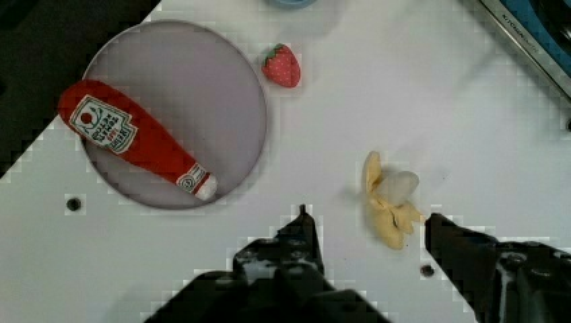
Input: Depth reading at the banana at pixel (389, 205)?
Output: 0.538 m
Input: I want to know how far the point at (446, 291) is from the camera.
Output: 0.549 m
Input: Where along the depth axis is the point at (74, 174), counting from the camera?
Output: 0.548 m
